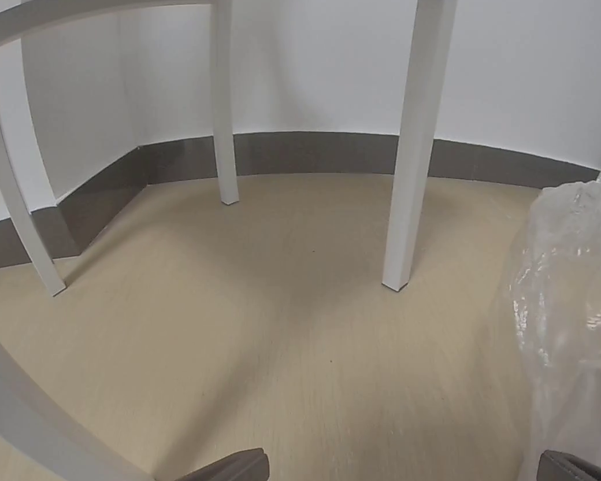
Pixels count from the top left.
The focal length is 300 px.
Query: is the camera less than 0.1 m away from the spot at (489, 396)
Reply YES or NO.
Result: NO
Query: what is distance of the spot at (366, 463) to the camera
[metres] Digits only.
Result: 0.183
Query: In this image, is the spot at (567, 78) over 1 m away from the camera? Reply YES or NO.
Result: NO
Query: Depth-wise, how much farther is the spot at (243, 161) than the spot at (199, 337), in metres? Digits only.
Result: 0.395
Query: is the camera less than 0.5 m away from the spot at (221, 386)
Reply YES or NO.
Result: YES
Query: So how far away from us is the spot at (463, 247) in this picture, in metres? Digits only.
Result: 0.428
